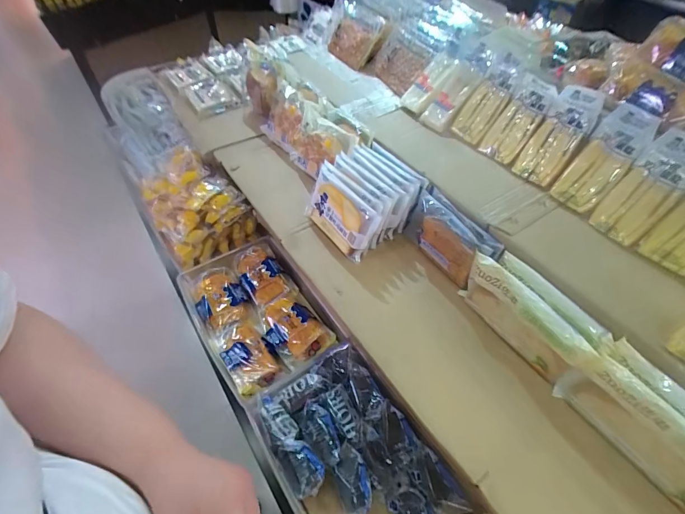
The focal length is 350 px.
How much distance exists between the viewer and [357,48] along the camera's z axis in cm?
83.7

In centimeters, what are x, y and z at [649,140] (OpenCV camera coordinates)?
(41.6, -15.7, 47.7)

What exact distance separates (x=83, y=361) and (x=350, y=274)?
358 mm

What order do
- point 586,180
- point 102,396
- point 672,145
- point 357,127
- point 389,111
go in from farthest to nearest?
point 389,111 → point 357,127 → point 586,180 → point 672,145 → point 102,396

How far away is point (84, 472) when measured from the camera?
312 millimetres

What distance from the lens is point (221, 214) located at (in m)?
0.722

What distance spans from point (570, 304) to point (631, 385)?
10.9cm

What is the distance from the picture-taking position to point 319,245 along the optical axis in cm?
61.6

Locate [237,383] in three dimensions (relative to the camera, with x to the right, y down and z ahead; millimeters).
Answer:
(-172, 207, 574)

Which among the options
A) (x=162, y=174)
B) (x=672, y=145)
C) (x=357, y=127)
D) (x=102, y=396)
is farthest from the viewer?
(x=162, y=174)

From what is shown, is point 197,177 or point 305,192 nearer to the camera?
point 305,192

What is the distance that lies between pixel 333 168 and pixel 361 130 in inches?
4.04

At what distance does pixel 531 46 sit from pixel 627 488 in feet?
2.129

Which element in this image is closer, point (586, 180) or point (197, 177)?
point (586, 180)

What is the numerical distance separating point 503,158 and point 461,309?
27.7 cm

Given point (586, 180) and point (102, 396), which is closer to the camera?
point (102, 396)

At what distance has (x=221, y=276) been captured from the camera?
73.0cm

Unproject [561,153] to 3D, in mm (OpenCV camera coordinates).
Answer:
(338, -160, 544)

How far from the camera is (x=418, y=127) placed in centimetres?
69.4

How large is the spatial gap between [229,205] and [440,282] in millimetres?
445

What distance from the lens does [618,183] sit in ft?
1.644

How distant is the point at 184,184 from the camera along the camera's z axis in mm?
729

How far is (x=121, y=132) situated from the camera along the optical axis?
1.090 m
